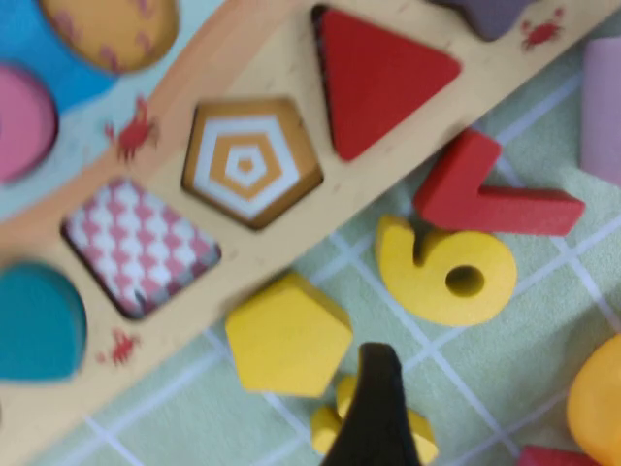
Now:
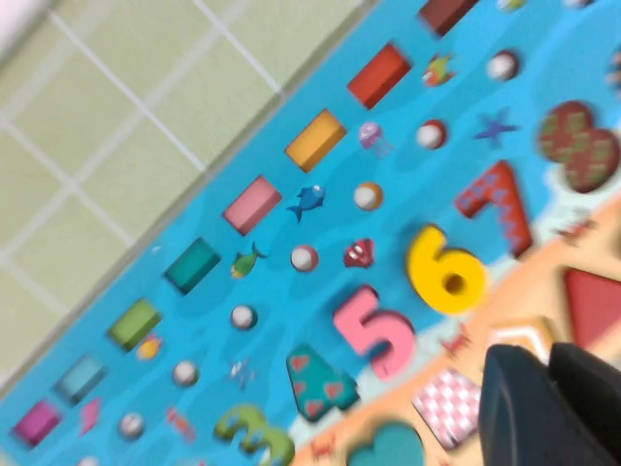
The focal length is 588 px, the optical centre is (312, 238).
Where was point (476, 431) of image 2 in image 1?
[184, 289]
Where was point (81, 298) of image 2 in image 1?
out of view
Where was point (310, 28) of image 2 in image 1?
out of view
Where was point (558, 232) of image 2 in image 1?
out of view
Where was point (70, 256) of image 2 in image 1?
out of view
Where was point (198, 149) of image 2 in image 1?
out of view
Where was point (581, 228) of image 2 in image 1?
out of view
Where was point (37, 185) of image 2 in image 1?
out of view
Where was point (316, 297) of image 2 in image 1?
out of view
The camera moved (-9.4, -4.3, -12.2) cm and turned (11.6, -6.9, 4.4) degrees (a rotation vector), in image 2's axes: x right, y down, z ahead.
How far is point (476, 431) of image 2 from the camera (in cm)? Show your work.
Same point in image 1: (184, 289)
Lens distortion: small
Corrected for the turn = (184, 289) rotated by (-11.6, 6.9, -4.4) degrees = (262, 418)
Disparity in x = 262 - 476 = -214 px
Pixels from centre = 262 - 312 = -50 px
Depth = (focal length * move right - pixels from centre * move ahead) / disparity = (588 * (-9.4) - (-50) * (-12.2)) / (-214) = (-5527.2 - 610) / (-214) = -6137.2 / (-214) = 28.7 cm
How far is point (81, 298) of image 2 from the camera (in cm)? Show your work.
Same point in image 1: out of view, so can't triangulate
Depth: about 30.7 cm
